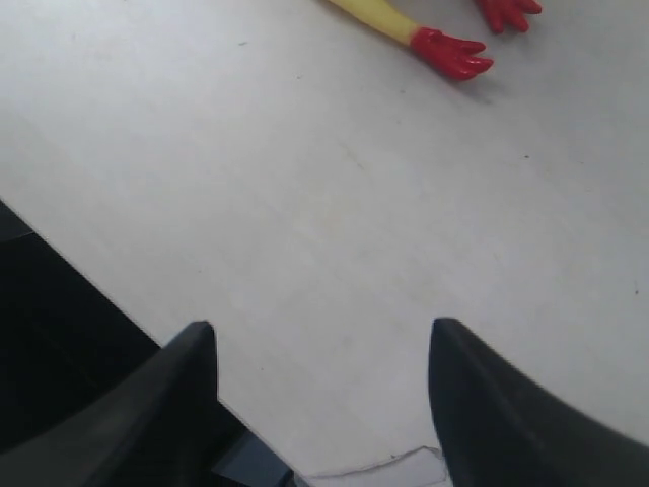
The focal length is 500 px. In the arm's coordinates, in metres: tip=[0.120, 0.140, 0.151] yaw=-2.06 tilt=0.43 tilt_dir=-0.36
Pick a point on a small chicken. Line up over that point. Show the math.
Small chicken: at (451, 56)
Going straight down, the gripper lands at: (333, 297)
Offset right in the picture ≈ 0.065 m
Offset up in the picture ≈ 0.138 m
Picture right, in the arm's axes = (cos(yaw), sin(yaw)) = (cos(-2.06), sin(-2.06)) = (-0.470, -0.883)
Picture up, in the arm's axes = (-sin(yaw), cos(yaw)) = (0.883, -0.470)
Move = offset right * picture right + offset up * picture up = 0.065 * (-0.470, -0.883) + 0.138 * (0.883, -0.470) = (0.091, -0.122) m
New position = tip + move = (0.120, 0.140) + (0.091, -0.122) = (0.211, 0.018) m
Distance to move = sqrt(0.091^2 + (-0.122)^2) = 0.152 m
Lined up to begin with (within 0.02 m)? 0.152 >= 0.02, so no
